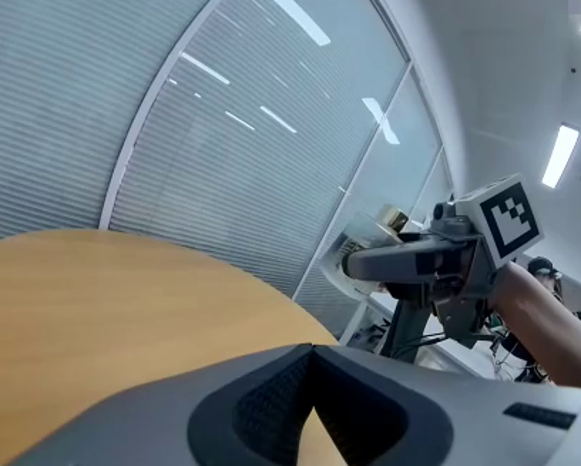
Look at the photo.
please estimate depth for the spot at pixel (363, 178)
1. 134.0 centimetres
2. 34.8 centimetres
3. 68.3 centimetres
1
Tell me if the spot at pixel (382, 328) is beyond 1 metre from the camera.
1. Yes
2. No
1
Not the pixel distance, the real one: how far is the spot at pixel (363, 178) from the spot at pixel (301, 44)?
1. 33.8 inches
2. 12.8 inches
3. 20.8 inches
1
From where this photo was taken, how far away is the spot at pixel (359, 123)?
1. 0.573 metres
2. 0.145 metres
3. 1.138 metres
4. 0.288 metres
3
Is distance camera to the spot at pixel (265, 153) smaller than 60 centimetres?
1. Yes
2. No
2
